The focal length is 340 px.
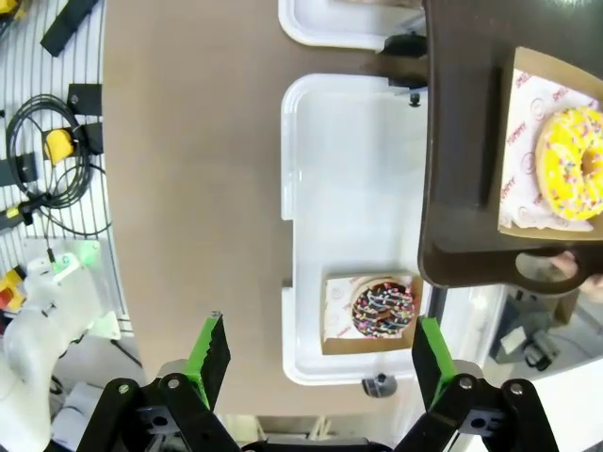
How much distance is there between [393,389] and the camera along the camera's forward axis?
501mm

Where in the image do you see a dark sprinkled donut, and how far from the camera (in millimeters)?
(383, 309), 460 millimeters

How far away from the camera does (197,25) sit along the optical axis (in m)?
0.364

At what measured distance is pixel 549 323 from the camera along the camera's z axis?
1205 millimetres

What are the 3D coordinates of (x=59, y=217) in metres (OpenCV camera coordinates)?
(-0.515, -0.032, 0.585)

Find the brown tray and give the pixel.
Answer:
(462,141)

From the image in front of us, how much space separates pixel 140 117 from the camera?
0.399 metres

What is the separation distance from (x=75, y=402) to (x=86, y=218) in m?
1.756

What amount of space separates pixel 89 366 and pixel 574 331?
10.076 feet

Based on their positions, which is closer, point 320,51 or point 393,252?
point 320,51

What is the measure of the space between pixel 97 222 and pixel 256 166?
1.297 ft

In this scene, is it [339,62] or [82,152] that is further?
[82,152]

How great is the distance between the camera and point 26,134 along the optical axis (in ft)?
1.686

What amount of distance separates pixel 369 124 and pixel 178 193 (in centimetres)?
26.7

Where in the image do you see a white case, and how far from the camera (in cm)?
(293, 188), 42.0 cm

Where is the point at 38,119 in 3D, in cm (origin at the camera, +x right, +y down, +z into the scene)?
(-53.7, -22.9, 50.6)

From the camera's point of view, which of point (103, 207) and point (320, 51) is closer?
point (320, 51)

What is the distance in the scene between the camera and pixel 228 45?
1.237ft

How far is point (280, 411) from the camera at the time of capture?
575mm

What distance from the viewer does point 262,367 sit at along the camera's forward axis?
0.539 m

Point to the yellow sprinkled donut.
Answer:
[574,163]
